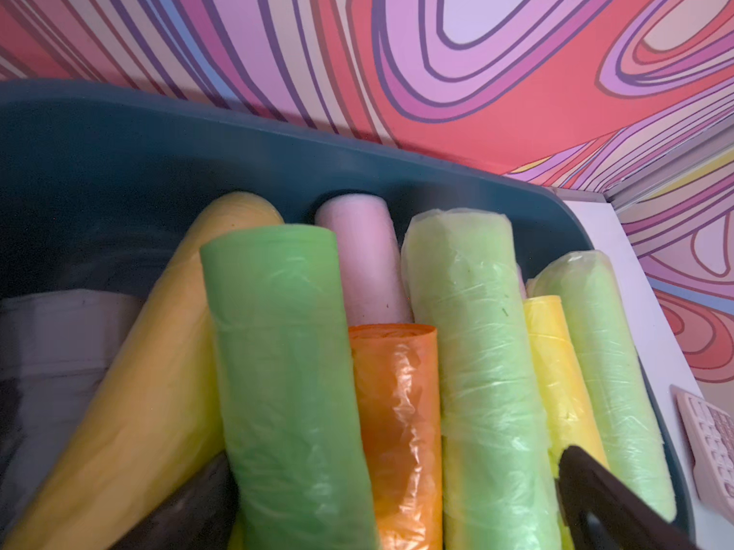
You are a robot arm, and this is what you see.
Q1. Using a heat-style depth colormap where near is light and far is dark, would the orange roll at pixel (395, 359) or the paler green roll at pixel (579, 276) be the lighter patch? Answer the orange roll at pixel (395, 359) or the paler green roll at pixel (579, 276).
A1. the orange roll

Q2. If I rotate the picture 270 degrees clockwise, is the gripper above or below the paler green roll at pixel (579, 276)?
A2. below

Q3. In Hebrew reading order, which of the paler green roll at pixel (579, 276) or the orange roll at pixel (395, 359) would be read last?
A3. the orange roll

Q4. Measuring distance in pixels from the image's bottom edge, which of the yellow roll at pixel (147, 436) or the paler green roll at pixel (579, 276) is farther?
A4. the paler green roll

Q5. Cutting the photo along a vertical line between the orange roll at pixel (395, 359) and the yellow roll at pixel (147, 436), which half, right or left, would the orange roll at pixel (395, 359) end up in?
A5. right

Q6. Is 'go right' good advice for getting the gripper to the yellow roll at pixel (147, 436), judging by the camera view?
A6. no

